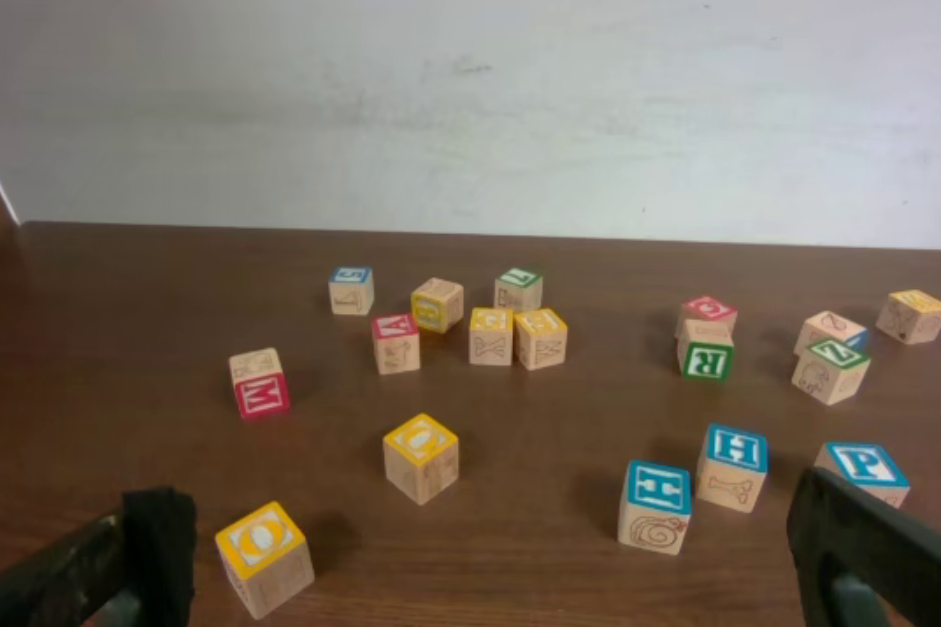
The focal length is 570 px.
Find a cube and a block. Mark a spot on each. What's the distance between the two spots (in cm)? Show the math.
Cube: pixel (655, 506), depth ≈ 26.9 cm
Block: pixel (260, 545), depth ≈ 24.9 cm
Gap in the image plane ≈ 18.0 cm
Depth gap = 26.9 - 24.9 = 2.0 cm
Distance = √(gap in the image plane² + depth gap²) = √(18.0² + 2.0²) = 18.1 cm
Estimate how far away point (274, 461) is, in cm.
33.4
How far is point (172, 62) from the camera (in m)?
0.56
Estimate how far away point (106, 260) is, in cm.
56.6
